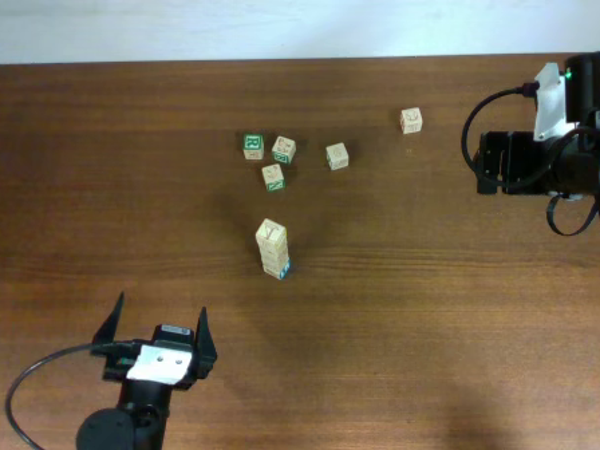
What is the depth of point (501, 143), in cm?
65.7
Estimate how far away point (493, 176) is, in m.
0.667
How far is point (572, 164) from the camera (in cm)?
56.4
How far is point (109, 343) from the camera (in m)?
0.686
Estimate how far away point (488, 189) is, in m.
0.668
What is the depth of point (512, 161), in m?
0.640
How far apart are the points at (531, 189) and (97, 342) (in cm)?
50.3
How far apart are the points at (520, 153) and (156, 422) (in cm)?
49.1
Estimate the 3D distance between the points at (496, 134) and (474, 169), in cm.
7.4
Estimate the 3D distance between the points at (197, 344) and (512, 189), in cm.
42.5
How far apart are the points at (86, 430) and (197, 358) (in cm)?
16.9
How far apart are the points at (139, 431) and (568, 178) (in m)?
0.485
